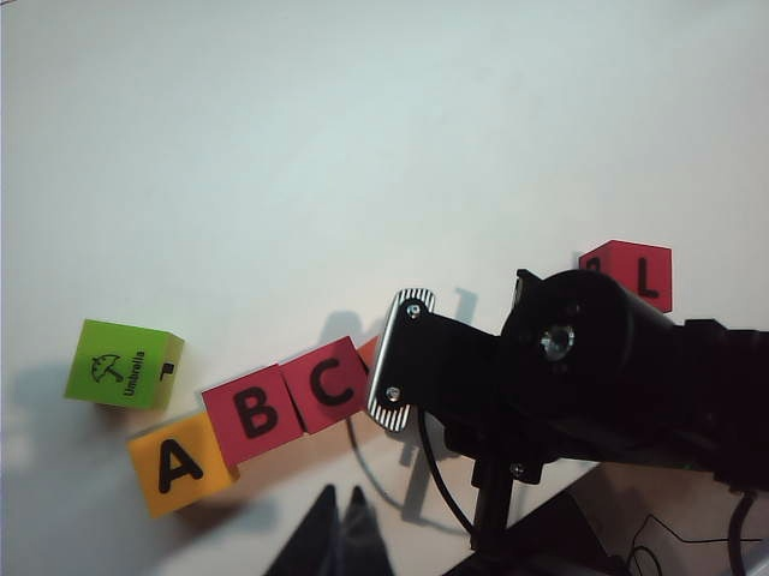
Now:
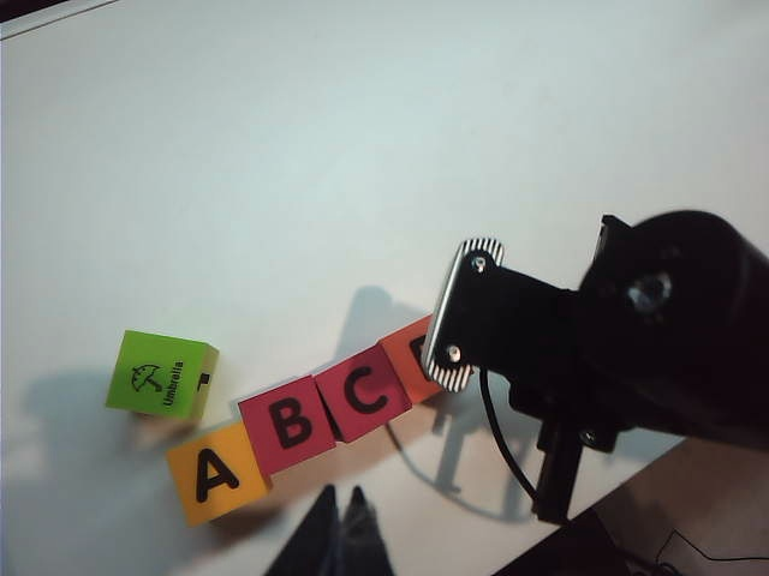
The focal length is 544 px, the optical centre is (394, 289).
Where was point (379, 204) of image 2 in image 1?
[349, 191]
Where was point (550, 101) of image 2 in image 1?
[524, 87]
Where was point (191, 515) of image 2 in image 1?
[154, 505]
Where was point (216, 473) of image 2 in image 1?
[179, 463]
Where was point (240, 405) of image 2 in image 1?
[204, 394]
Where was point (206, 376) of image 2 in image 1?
[169, 366]
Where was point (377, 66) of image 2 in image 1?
[348, 50]
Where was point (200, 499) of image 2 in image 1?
[162, 490]
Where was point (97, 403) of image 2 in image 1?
[58, 394]
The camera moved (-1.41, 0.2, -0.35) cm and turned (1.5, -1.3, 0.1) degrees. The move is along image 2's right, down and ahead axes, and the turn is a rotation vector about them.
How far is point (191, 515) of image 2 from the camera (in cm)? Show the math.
In image 1: (154, 505)
Lens distortion: small
Corrected for the turn = (154, 505) rotated by (-1.5, 1.3, -0.1) degrees = (166, 520)
Disparity in x = 166 − 191 = -25 px
Pixels from centre = 166 − 394 = -228 px
Depth = (focal length × move right − pixels from centre × move ahead) ÷ disparity = (544 × (-1.41) − (-228) × (-0.35)) ÷ (-25) = (-767.04 − 79.8) ÷ (-25) = -846.84 ÷ (-25) = 33.9 cm
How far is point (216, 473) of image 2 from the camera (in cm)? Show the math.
In image 1: (179, 463)
Lens distortion: small
Corrected for the turn = (179, 463) rotated by (-1.5, 1.3, -0.1) degrees = (192, 478)
Disparity in x = 192 − 216 = -24 px
Pixels from centre = 192 − 394 = -202 px
Depth = (focal length × move right − pixels from centre × move ahead) ÷ disparity = (544 × (-1.41) − (-202) × (-0.35)) ÷ (-24) = (-767.04 − 70.7) ÷ (-24) = -837.74 ÷ (-24) = 34.9 cm
